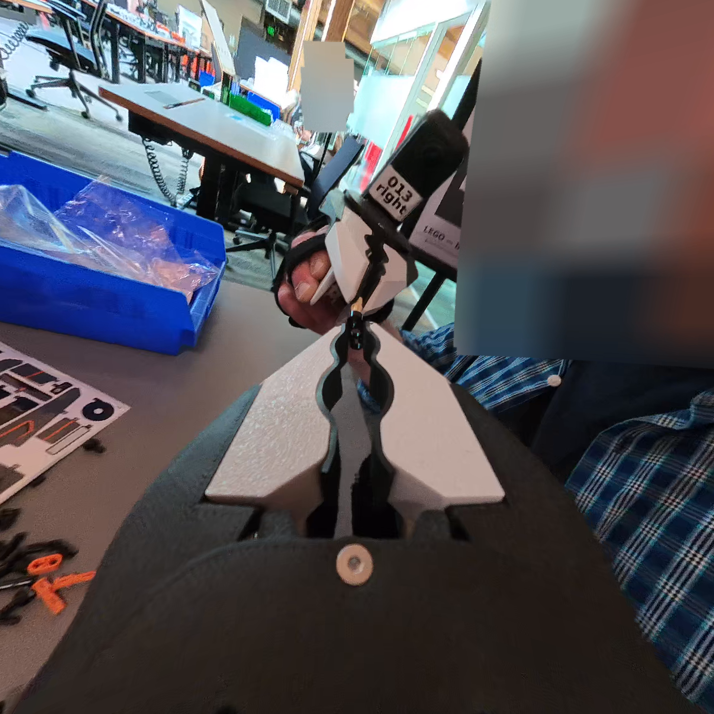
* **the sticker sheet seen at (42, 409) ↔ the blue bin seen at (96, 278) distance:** 5 in
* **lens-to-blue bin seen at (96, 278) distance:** 11 in
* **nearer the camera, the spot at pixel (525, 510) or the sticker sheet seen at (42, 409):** The spot at pixel (525, 510)
